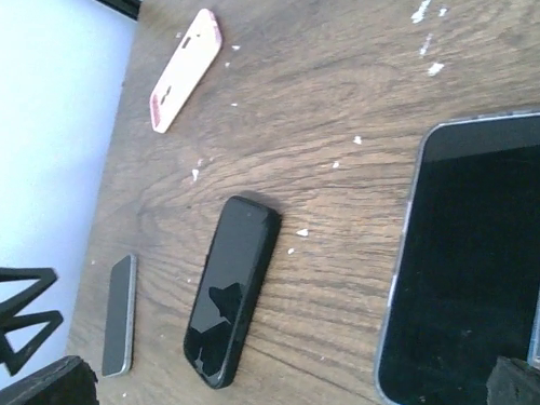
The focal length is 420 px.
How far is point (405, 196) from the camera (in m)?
0.24
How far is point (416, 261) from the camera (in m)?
0.22
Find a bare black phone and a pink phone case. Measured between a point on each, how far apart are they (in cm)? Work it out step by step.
Bare black phone: at (231, 291), depth ≈ 33.7 cm
Pink phone case: at (187, 69), depth ≈ 51.9 cm
Difference in the image plane ≈ 26.0 cm
Depth difference = 51.9 − 33.7 = 18.2 cm
Straight-line distance = √(difference in the image plane² + depth difference²) = √(26.0² + 18.2²) = 31.7 cm
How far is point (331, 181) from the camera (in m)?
0.29
